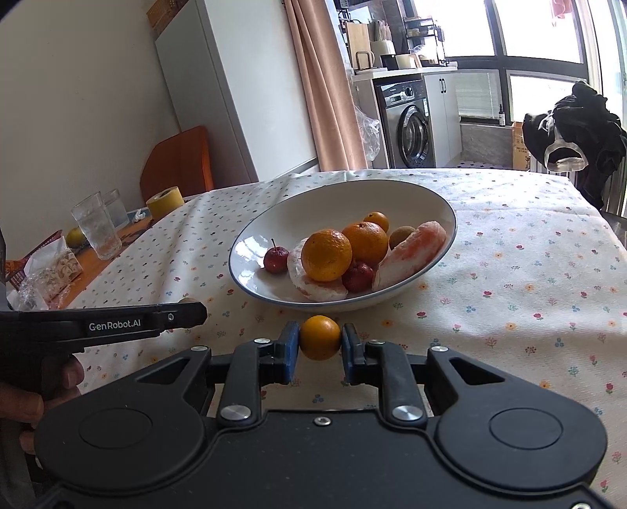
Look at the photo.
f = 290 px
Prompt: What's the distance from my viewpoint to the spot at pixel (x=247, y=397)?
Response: Approximately 2.4 in

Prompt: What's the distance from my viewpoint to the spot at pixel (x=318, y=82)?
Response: Approximately 42.0 in

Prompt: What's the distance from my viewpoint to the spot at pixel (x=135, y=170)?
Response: Approximately 45.1 in

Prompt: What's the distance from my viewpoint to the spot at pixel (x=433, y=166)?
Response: Approximately 78.3 in

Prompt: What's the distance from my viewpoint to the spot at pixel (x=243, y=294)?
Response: Approximately 10.4 in

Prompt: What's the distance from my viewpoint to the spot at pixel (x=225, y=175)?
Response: Approximately 44.8 in

